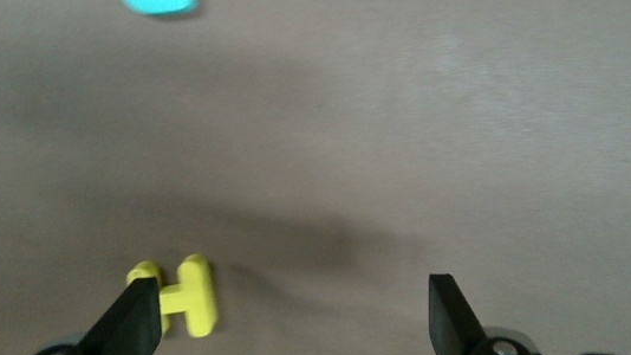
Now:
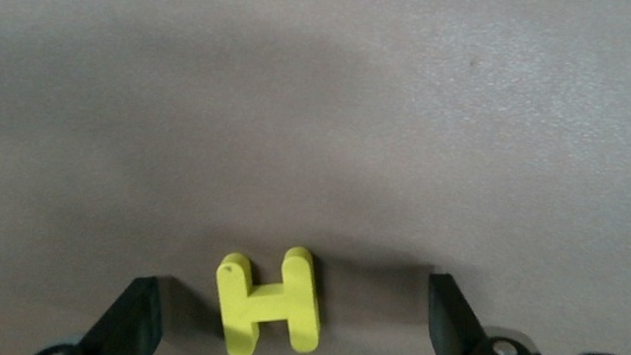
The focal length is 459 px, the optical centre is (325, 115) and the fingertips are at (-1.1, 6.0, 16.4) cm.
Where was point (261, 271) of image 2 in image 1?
[166, 274]
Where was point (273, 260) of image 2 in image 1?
[176, 265]
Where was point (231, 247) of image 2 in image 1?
[141, 257]
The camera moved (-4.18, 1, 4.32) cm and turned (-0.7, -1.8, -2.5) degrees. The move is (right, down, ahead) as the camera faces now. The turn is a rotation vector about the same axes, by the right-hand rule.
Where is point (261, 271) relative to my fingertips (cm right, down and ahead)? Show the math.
Same point in image 1: (166, 274)
Lens distortion: small
With the camera's turn undone = (166, 274) rotated by (0.7, 1.8, 2.5) degrees = (176, 259)
Disparity in x = 176 - 261 = -85 px
Pixels from centre = 176 - 325 = -149 px
Depth = (focal length * move right - pixels from centre * move ahead) / disparity = (459 * (-4.18) - (-149) * 4.32) / (-85) = (-1918.62 - (-643.68)) / (-85) = -1274.94 / (-85) = 15.0 cm
Right of the camera = (x - centre x) * depth / focal length = (261 - 325) * 15.0 / 459 = -2.1 cm
Down from the camera = (y - centre y) * depth / focal length = (271 - 115) * 15.0 / 459 = 5.1 cm
Offset = (right, down, depth) - fingertips = (-2.1, 5.1, 15.0) - (-1.1, 6.0, 16.4) = (-1.0, -0.9, -1.4) cm
Between the fingers? yes
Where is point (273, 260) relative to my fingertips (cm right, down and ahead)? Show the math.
Same point in image 1: (176, 265)
Lens distortion: small
With the camera's turn undone = (176, 265) rotated by (0.7, 1.8, 2.5) degrees = (186, 251)
Disparity in x = 186 - 273 = -87 px
Pixels from centre = 186 - 325 = -139 px
Depth = (focal length * move right - pixels from centre * move ahead) / disparity = (459 * (-4.18) - (-139) * 4.32) / (-87) = (-1918.62 - (-600.48)) / (-87) = -1318.14 / (-87) = 15.2 cm
Right of the camera = (x - centre x) * depth / focal length = (273 - 325) * 15.2 / 459 = -1.7 cm
Down from the camera = (y - centre y) * depth / focal length = (260 - 115) * 15.2 / 459 = 4.8 cm
Offset = (right, down, depth) - fingertips = (-1.7, 4.8, 15.2) - (-1.1, 6.0, 16.4) = (-0.6, -1.2, -1.2) cm
Between the fingers? maybe
